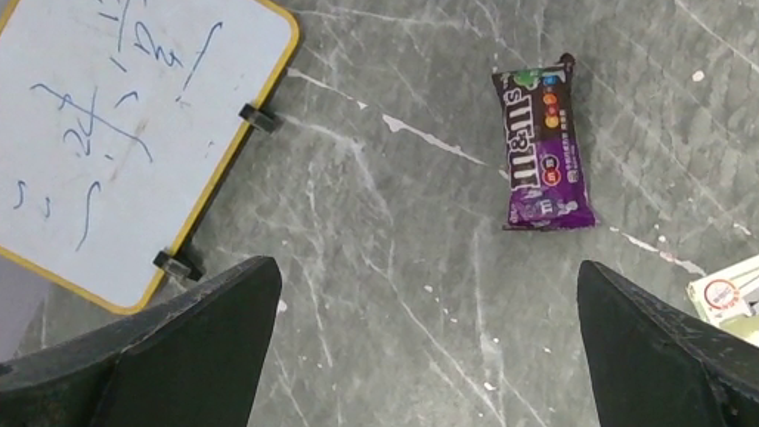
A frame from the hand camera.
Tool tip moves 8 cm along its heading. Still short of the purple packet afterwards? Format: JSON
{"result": true}

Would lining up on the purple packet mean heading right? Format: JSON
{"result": true}

